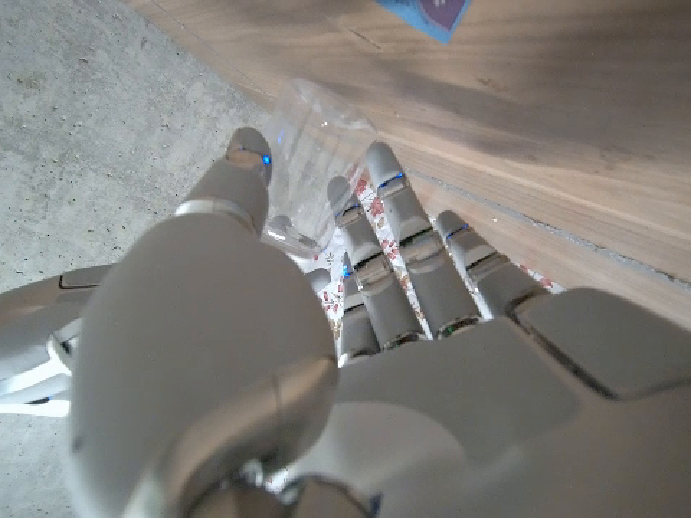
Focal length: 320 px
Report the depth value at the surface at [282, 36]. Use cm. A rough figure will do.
23 centimetres

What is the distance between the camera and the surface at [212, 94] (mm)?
668 millimetres

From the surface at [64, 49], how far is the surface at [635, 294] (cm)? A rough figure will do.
82 centimetres

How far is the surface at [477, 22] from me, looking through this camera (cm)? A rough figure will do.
11 centimetres

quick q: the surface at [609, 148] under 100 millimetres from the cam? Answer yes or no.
No

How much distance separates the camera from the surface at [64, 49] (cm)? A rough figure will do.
52 centimetres

